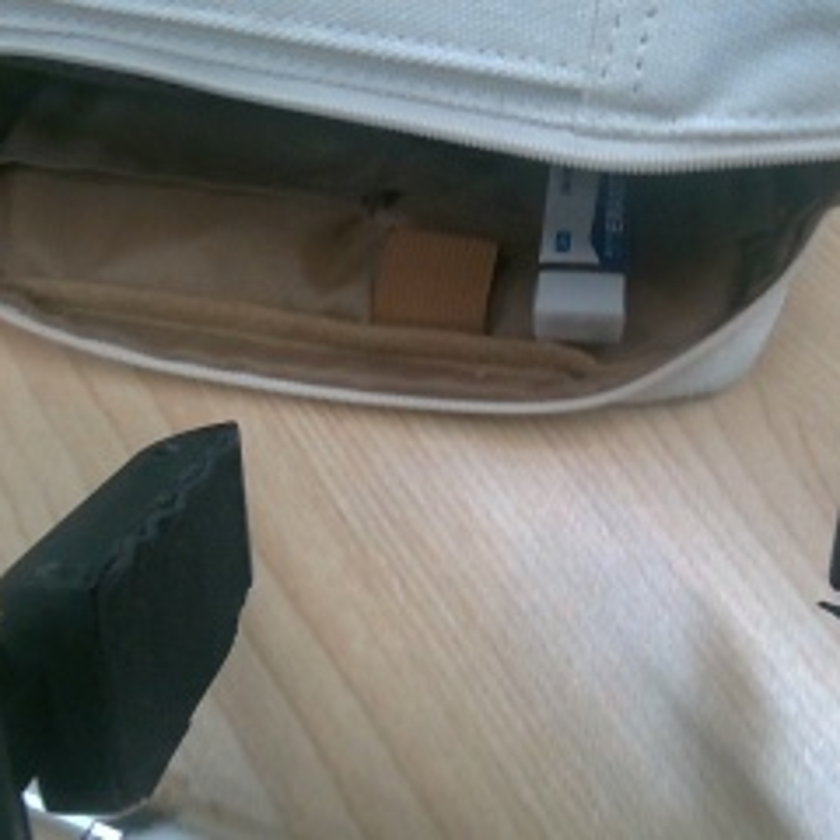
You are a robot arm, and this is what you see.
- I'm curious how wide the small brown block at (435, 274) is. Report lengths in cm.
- Approximately 2.4 centimetres.
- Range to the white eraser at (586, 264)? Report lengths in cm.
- Approximately 15.7 centimetres.
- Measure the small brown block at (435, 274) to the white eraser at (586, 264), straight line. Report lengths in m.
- Approximately 0.033 metres.
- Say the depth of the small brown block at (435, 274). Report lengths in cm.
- Approximately 16.6 centimetres.
